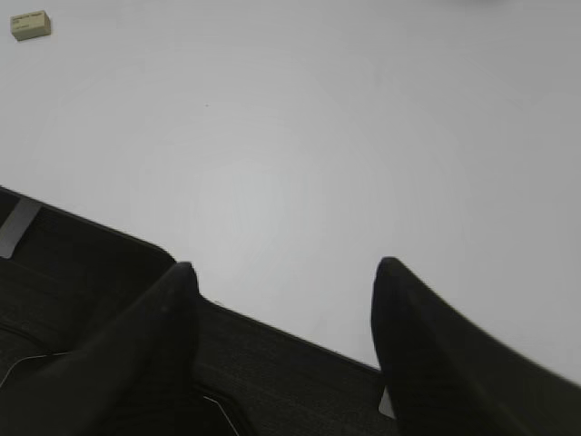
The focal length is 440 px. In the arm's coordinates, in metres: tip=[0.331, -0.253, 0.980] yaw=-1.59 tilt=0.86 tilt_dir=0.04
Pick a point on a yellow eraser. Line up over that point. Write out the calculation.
Yellow eraser: at (33, 24)
Where the gripper would land: (308, 392)
Offset right in the picture: about -0.240 m
Offset up in the picture: about 0.295 m
Picture right, in the arm's axes = (cos(yaw), sin(yaw)) = (cos(-1.59), sin(-1.59)) = (-0.019, -1.000)
Picture up, in the arm's axes = (-sin(yaw), cos(yaw)) = (1.000, -0.019)
Move = offset right * picture right + offset up * picture up = -0.240 * (-0.019, -1.000) + 0.295 * (1.000, -0.019) = (0.300, 0.234) m
Target = tip + move = (0.331, -0.253) + (0.300, 0.234) = (0.631, -0.019) m
Length of the move = sqrt(0.300^2 + 0.234^2) = 0.380 m
Lined up to begin with (within 0.02 m)? 0.380 >= 0.02, so no
